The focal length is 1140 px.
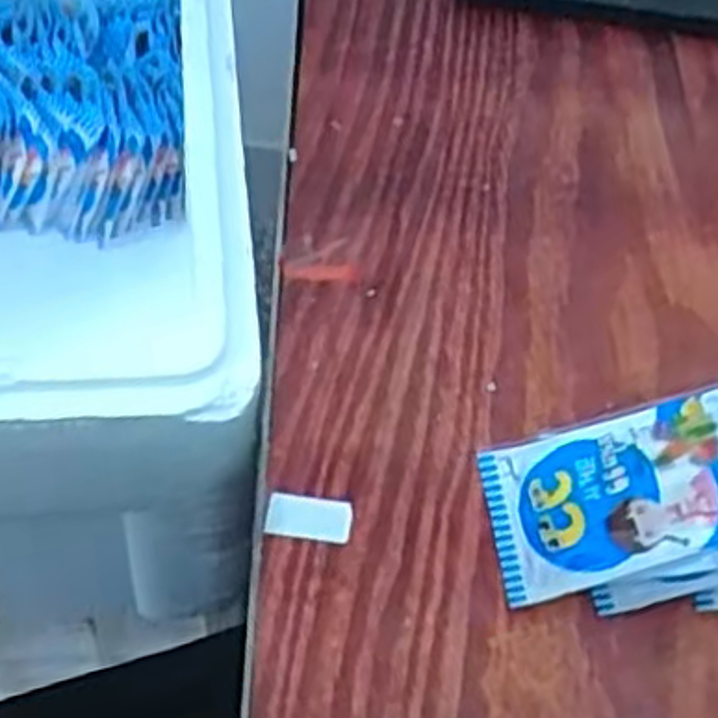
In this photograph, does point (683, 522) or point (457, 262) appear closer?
point (683, 522)

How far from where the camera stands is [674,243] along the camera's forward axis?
537 mm

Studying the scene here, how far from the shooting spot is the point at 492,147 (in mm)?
564

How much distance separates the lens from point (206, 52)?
56.6 centimetres

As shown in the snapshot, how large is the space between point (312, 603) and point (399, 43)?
31.3cm

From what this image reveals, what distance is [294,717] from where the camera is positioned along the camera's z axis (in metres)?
0.40

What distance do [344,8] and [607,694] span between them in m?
0.38

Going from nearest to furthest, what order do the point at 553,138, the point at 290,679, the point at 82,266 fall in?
the point at 290,679, the point at 553,138, the point at 82,266

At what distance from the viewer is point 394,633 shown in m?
0.42

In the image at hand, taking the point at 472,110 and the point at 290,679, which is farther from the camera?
the point at 472,110

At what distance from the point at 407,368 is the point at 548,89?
19.2 centimetres

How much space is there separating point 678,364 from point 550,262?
7.3cm

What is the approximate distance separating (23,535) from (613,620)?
26.5 centimetres

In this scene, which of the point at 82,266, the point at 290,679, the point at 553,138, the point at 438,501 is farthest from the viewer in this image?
the point at 82,266

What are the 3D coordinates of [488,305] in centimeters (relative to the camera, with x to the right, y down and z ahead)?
(5.8, -2.4, 51.1)

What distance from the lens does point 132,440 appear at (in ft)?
1.51

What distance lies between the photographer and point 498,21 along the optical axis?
613mm

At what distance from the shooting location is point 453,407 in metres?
0.48

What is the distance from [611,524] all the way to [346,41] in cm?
30.2

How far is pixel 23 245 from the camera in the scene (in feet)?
2.47

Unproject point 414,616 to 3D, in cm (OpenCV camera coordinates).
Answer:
(2.0, 9.5, 42.5)

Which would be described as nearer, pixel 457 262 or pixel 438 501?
pixel 438 501

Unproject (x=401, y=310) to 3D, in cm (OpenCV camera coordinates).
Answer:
(1.9, -2.1, 50.4)
